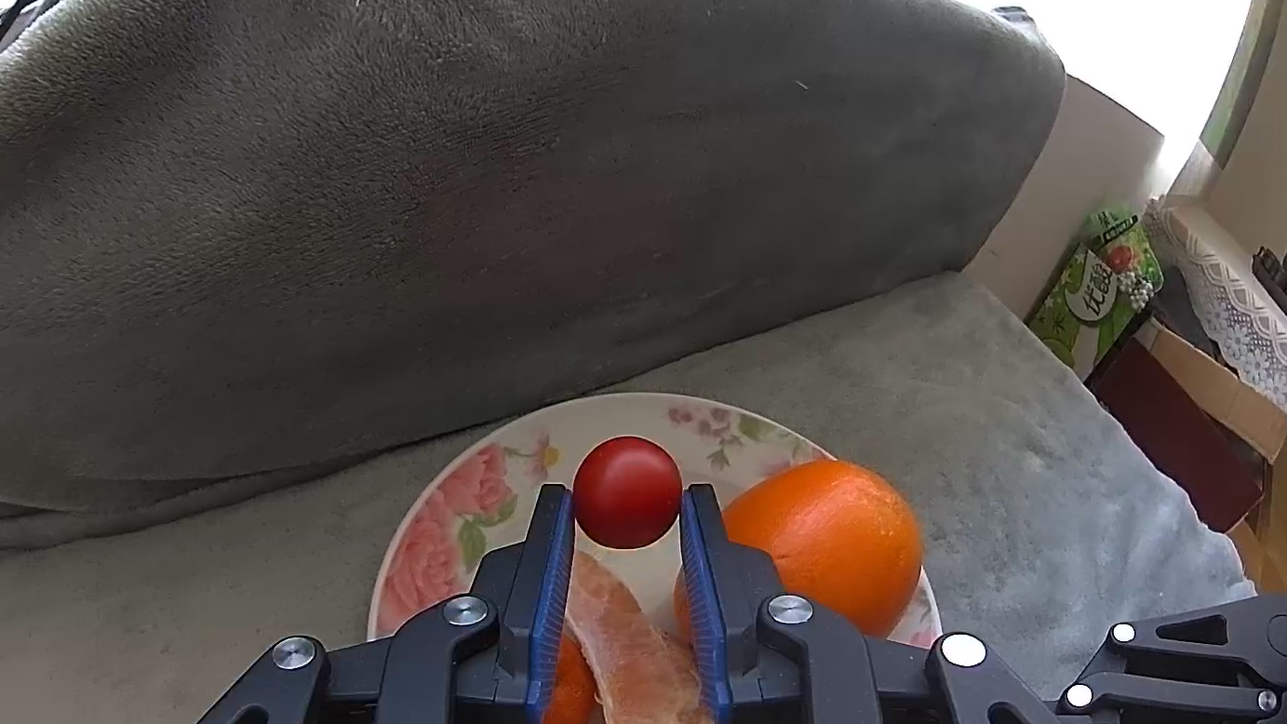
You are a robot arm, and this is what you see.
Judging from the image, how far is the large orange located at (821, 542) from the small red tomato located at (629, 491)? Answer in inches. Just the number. 2.3
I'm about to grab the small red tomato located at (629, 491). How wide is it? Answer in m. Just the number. 0.023
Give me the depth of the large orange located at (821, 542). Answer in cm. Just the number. 13.5
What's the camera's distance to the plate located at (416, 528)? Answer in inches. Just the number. 6.2
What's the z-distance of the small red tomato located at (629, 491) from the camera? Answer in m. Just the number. 0.113
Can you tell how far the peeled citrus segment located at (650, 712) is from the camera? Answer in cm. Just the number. 12.7
